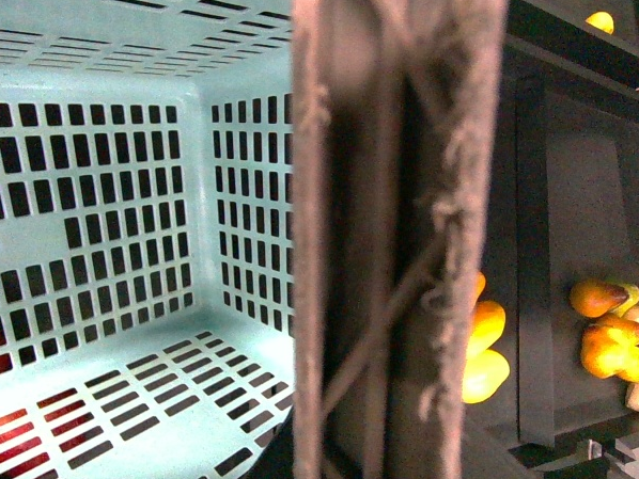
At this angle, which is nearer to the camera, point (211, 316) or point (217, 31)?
point (217, 31)

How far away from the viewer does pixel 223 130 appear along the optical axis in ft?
1.011

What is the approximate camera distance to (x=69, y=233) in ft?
0.920

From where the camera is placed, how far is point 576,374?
0.762 meters

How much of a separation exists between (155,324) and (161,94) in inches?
6.77

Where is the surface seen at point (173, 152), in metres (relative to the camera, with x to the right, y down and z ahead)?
(-0.110, -0.066, 0.319)

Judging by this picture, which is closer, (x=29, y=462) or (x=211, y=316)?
(x=29, y=462)

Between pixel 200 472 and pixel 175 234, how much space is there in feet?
0.569

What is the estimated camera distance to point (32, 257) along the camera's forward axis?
26.9cm

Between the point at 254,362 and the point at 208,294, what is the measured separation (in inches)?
2.98

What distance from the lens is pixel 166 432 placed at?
0.252 metres

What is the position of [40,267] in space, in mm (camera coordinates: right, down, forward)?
(-182, 18, 273)

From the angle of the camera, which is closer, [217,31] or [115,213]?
[217,31]

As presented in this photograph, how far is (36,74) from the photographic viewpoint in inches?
9.57

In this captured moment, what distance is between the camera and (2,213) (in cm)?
25.4

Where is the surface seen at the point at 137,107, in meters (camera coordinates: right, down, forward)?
(-0.127, -0.092, 0.294)

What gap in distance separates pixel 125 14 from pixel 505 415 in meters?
0.759

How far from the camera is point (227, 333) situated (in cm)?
33.7

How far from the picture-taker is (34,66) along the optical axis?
232 mm

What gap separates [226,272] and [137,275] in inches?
2.64

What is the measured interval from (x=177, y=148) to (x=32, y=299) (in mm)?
142
